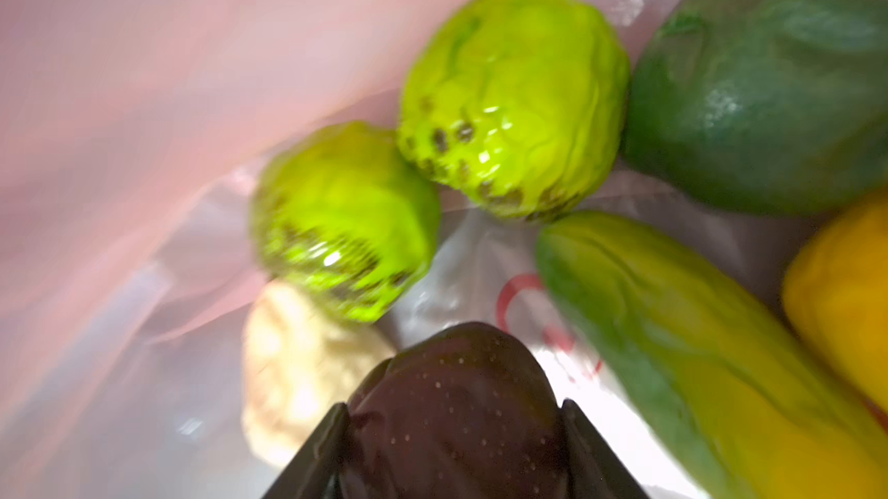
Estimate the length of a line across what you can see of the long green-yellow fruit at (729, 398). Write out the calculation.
True span ≈ 4.3 cm
Edge pixels: (670, 453), (794, 340)
Apparent span = √((794 - 670)² + (453 - 340)²) = 168 px
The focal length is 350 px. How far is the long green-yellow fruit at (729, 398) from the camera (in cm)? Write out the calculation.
Distance = focal length × true span / apparent span = 350 × 4.3 / 168 = 9.0 cm
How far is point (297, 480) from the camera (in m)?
0.067
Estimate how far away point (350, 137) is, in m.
0.131
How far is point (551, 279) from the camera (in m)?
0.116
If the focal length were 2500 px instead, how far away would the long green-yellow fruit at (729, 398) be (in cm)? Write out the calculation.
Distance = focal length × true span / apparent span = 2500 × 4.3 / 168 = 64.0 cm
